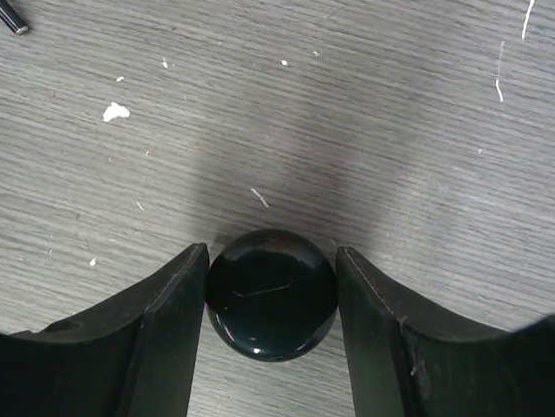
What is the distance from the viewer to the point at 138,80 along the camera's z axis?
14.8 centimetres

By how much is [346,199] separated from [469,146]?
0.049 meters

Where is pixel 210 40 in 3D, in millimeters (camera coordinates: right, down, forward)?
(-25, -62, 143)

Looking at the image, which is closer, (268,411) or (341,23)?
(341,23)

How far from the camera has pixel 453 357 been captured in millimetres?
51

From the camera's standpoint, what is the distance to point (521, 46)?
0.444 feet

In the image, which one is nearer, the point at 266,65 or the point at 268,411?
the point at 266,65

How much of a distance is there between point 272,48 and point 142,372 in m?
0.114

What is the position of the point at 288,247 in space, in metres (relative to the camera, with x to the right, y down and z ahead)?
(0.004, 0.014, 0.137)

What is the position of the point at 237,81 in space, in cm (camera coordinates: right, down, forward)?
(-1.5, -4.7, 14.5)

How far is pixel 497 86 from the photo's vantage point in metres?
0.139

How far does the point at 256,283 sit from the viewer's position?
0.135m

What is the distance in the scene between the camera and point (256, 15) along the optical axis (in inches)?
5.52

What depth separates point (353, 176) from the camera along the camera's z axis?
0.149 m

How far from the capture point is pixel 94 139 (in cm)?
15.4

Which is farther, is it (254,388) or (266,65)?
(254,388)

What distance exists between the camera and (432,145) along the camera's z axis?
0.144 metres

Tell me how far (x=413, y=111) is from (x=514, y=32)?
43mm

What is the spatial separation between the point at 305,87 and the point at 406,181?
0.169ft

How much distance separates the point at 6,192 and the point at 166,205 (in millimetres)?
69
